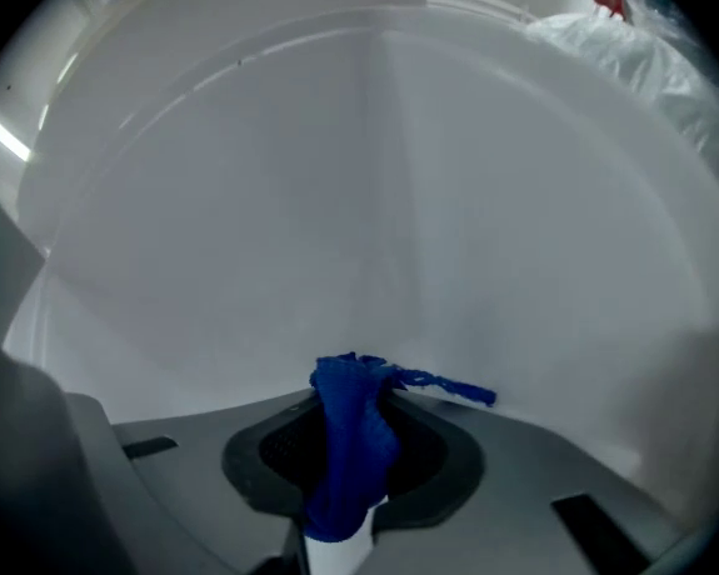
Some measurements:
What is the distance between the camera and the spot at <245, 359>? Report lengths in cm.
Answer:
16.2 cm.
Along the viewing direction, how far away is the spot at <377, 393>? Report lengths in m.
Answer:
0.089 m.
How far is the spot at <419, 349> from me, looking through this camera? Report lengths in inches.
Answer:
6.0 in.
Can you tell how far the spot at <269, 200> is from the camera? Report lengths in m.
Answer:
0.178 m.
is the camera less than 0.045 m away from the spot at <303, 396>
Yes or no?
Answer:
No.
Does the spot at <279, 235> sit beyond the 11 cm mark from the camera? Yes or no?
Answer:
Yes.
